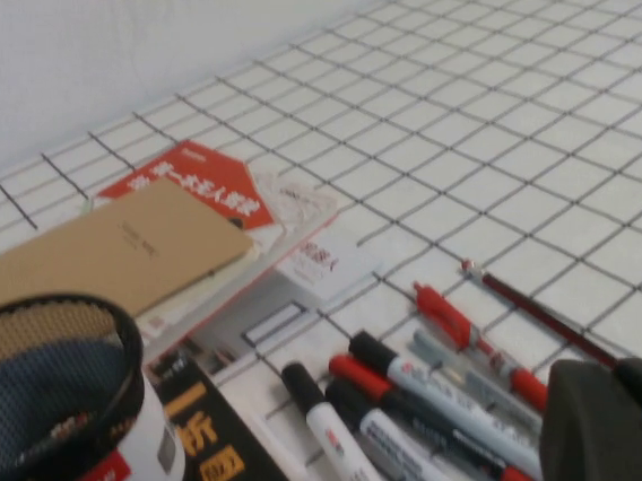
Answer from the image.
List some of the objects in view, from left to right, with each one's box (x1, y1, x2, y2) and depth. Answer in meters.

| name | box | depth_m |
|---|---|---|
| gray pen | [411, 330, 543, 436] | 0.391 |
| red pen | [414, 283, 547, 412] | 0.407 |

